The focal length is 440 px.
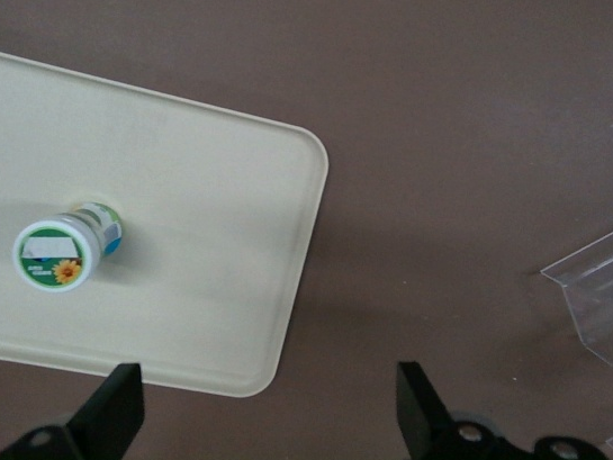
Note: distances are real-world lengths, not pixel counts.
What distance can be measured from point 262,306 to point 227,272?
0.048m

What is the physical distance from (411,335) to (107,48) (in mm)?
391

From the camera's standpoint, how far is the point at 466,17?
1.251 feet

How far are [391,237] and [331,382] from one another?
0.164 metres

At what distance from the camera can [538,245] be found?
44.3 cm

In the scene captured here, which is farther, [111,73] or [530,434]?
[530,434]

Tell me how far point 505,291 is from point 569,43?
0.246 m

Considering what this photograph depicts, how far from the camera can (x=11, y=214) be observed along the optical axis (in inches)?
14.76

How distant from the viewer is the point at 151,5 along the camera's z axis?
1.147 ft

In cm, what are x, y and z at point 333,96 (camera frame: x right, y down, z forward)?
(2.4, -12.0, 38.5)

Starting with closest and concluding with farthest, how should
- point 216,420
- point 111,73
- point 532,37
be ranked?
point 111,73 → point 532,37 → point 216,420

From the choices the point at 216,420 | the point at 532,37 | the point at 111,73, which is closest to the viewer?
the point at 111,73

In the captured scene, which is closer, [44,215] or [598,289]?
[44,215]

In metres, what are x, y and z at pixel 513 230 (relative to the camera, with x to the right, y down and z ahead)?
(0.207, 0.000, 0.436)

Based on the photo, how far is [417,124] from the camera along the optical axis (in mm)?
399

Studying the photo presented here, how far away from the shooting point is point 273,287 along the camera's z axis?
0.419 metres

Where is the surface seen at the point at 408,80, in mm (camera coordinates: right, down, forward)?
(92, -136, 389)

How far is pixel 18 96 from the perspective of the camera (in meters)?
0.353

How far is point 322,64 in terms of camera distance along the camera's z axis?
377 millimetres

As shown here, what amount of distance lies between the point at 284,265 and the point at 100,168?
0.187m

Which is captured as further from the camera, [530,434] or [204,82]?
[530,434]

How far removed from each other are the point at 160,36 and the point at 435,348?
15.70 inches

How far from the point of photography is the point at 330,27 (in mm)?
370
